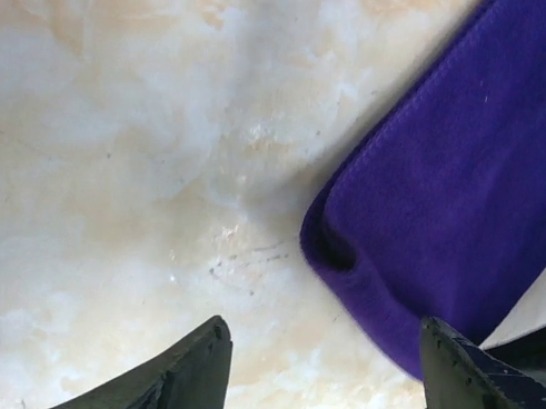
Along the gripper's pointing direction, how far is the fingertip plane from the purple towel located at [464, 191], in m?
approximately 0.093 metres

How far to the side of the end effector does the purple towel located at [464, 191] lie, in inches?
2.6 inches to the right

